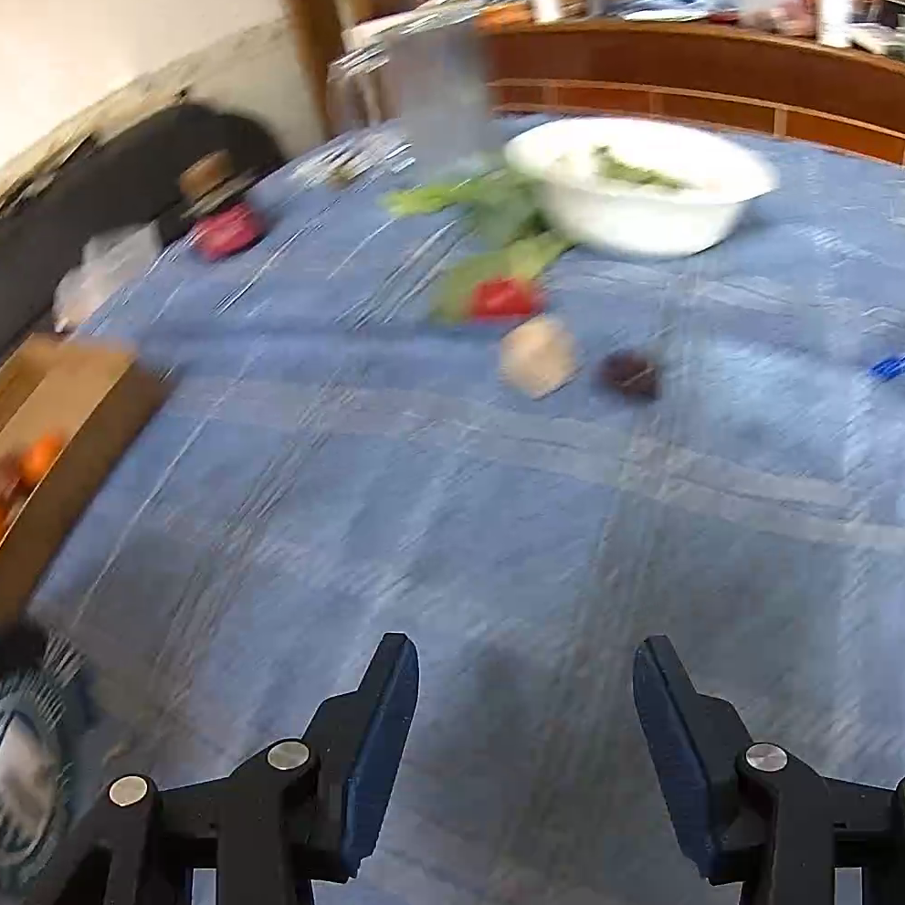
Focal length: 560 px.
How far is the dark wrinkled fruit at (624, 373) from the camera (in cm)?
22.8
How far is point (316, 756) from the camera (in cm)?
7.4
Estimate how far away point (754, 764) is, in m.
0.074
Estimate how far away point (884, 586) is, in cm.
16.4
